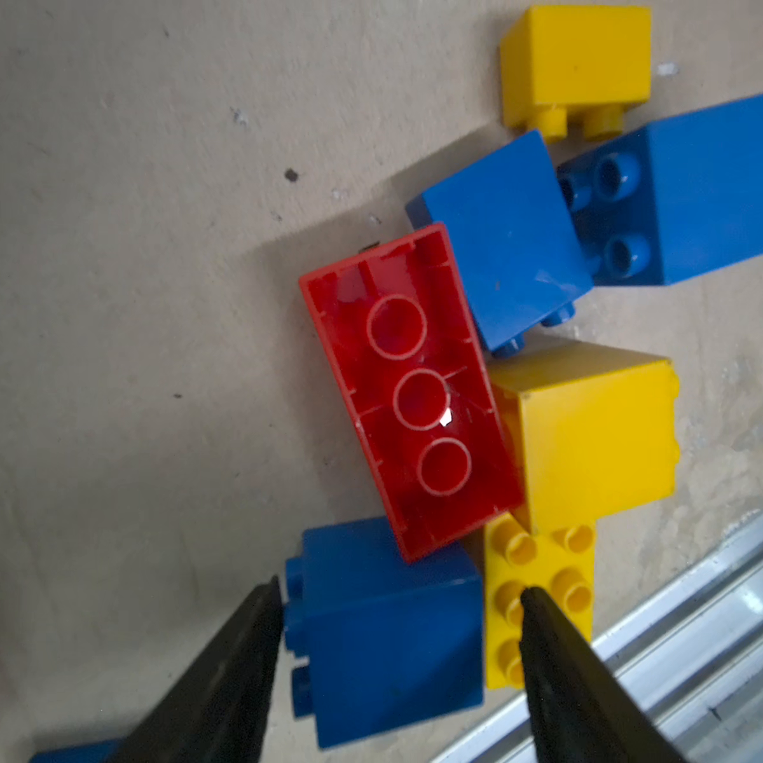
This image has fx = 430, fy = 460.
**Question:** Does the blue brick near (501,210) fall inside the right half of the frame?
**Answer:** yes

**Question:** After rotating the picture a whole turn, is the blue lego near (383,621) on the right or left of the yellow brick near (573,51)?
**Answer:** left

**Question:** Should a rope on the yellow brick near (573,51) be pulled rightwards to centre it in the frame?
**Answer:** no

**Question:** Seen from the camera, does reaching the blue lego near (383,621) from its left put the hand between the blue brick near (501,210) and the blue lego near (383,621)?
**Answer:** no

